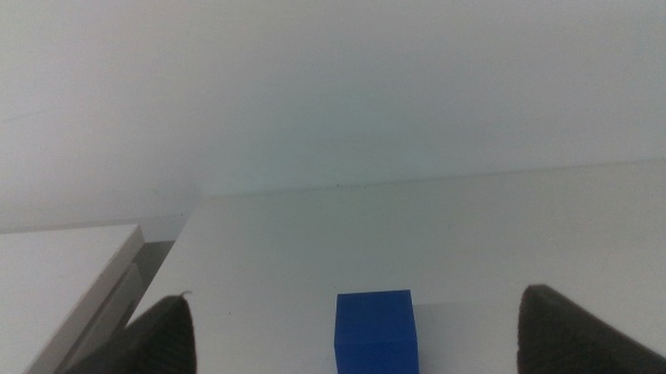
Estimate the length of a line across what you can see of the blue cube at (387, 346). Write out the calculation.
Real size ≈ 4.7 cm
Edges: (336, 350), (417, 345)
Size in pixels = √((417 − 336)² + (350 − 345)²) = 81 px
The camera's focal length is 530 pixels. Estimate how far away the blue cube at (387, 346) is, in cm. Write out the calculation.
Distance from the camera = focal length × real size ÷ size in pixels = 530 × 4.7 ÷ 81 = 30.8 cm
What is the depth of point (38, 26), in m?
0.559
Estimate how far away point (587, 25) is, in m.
0.547
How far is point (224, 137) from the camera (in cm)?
61.0
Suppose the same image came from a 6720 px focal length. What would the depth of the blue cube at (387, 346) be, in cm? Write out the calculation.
Distance from the camera = focal length × real size ÷ size in pixels = 6720 × 4.7 ÷ 81 = 389.9 cm
